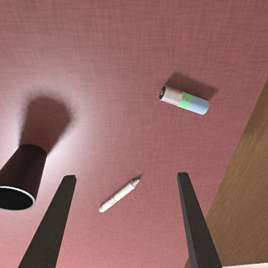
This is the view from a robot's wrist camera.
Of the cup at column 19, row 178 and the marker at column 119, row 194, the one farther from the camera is the marker.
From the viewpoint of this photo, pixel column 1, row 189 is 12.4 inches away.
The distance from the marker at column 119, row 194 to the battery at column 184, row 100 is 10.3 inches.
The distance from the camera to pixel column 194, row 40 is 9.1 inches.
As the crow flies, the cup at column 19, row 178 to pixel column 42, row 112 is 3.8 inches.
